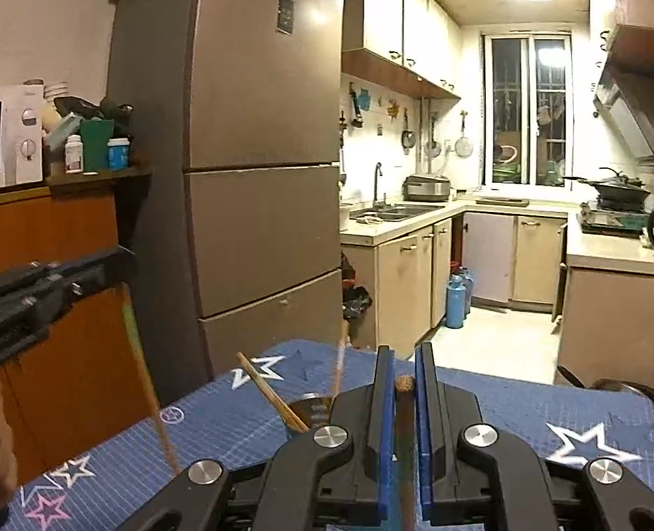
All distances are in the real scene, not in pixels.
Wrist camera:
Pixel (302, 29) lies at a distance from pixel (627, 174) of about 267.8 centimetres.
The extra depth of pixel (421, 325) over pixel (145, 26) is 136.2 centimetres.
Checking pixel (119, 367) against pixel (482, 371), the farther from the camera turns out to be pixel (482, 371).
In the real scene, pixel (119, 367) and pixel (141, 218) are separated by 41.6 centimetres, point to point.
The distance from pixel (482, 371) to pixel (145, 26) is 217.4 centimetres.
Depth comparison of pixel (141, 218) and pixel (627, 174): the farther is pixel (627, 174).
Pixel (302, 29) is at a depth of 104.3 centimetres.
